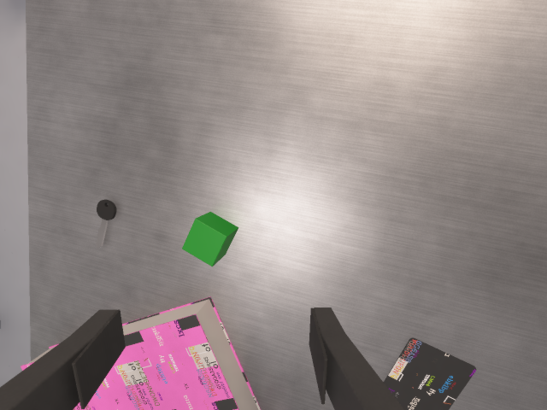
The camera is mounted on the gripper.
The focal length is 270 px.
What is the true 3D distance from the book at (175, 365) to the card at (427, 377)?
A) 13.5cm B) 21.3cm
B
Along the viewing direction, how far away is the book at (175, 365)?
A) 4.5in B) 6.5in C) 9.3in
C
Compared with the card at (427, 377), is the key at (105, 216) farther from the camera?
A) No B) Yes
B
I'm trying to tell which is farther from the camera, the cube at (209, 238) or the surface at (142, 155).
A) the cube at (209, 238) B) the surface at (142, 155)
B
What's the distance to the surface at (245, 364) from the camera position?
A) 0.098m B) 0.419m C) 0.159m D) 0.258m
D
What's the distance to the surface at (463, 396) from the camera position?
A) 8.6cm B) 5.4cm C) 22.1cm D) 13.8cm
C
